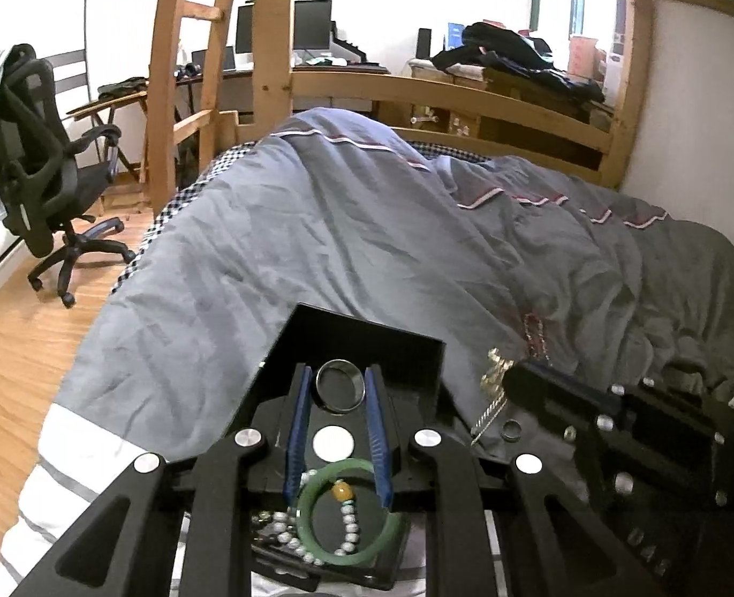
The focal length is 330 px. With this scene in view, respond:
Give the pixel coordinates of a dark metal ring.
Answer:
(340, 385)

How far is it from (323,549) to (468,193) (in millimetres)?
557

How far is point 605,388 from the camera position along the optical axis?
269 mm

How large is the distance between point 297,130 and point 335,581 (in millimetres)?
568

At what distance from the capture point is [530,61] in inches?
30.46

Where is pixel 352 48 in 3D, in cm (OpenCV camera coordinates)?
(-5.2, -141.8, 148.8)

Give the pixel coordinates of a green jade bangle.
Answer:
(351, 518)

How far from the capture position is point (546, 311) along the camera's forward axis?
34.0 cm

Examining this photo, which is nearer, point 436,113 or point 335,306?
point 335,306

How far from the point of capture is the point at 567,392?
104mm

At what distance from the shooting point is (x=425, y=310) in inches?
12.63

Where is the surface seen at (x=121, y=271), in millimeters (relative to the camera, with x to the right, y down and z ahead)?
(-1054, -119, 1138)

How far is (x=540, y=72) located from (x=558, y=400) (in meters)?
1.01

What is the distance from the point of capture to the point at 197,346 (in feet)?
0.77

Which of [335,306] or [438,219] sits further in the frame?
[438,219]

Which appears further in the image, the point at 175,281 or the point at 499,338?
the point at 499,338

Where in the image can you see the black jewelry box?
[370, 338]

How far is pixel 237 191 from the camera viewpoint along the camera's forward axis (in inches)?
14.25

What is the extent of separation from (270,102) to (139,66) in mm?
1724

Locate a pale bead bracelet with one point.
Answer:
[313, 531]

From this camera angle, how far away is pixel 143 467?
5.7cm
